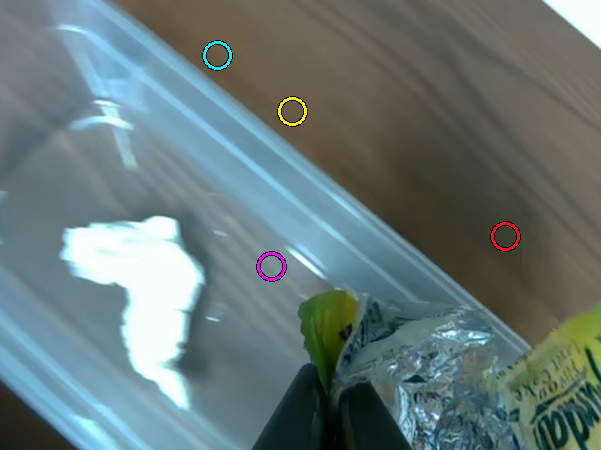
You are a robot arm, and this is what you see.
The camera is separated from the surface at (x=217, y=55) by thirty-three centimetres.
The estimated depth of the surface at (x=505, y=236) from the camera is thirty-two centimetres.
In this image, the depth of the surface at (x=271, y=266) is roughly twenty-nine centimetres.
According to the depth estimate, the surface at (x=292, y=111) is thirty-two centimetres from the camera.
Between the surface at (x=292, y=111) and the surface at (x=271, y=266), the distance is eleven centimetres.
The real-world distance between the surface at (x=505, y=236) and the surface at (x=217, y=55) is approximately twenty-three centimetres.
